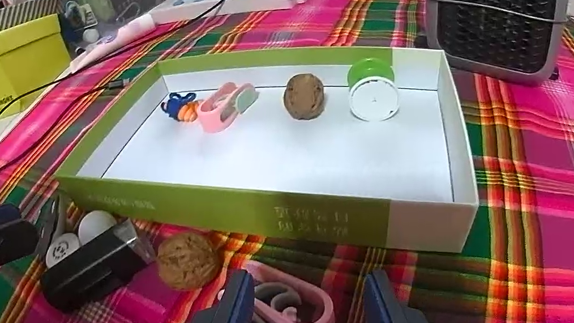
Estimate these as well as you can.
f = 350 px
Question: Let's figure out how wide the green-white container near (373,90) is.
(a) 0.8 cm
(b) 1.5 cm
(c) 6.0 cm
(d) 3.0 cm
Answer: d

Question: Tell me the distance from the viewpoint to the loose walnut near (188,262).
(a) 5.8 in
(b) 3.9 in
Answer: a

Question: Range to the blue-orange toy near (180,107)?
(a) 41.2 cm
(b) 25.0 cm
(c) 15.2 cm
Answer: b

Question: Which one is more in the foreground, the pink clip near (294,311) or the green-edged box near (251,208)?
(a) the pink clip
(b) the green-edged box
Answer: a

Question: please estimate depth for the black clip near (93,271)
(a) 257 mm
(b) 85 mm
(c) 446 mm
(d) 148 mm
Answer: d

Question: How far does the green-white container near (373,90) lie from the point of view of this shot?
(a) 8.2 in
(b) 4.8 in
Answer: a

